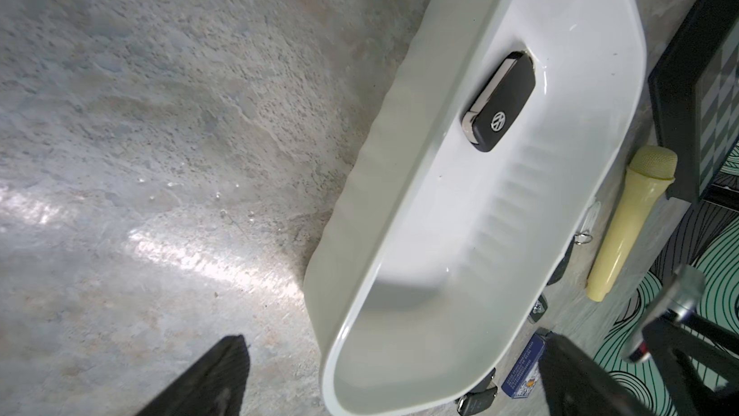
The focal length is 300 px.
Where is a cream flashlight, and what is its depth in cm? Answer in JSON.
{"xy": [628, 224], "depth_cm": 41.4}
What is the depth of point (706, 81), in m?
0.334
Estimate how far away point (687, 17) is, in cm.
34.1
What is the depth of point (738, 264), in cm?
66.7
